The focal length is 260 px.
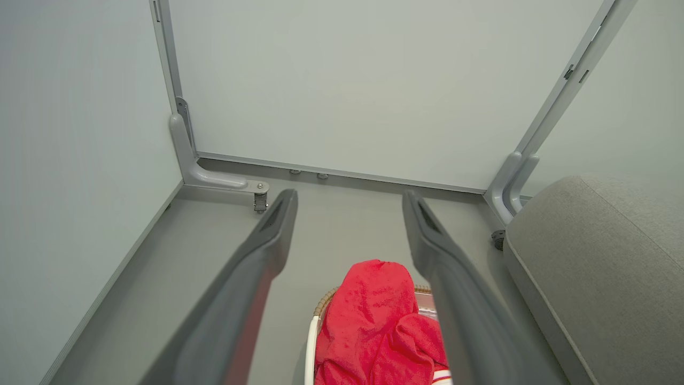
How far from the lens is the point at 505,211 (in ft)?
2.649

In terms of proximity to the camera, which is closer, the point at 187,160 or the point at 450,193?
the point at 187,160

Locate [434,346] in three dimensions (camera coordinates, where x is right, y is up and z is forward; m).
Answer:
(0.140, -0.245, 0.388)

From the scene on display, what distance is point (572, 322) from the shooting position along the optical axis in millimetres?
456

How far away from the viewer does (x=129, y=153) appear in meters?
0.438

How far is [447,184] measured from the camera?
852mm

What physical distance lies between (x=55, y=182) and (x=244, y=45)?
0.438 metres

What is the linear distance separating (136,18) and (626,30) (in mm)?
1038

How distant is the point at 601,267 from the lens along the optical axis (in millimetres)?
423

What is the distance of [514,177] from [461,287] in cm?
93.2

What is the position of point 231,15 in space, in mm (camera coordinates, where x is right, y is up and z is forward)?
(-236, 359, 544)

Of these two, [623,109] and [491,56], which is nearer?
[491,56]

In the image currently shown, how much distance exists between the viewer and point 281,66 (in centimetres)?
61.2

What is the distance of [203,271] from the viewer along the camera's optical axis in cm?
55.9

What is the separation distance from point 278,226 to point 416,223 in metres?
0.047

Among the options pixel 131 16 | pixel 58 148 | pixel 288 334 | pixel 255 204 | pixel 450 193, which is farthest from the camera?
pixel 450 193

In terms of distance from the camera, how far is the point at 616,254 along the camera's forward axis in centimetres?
41.1
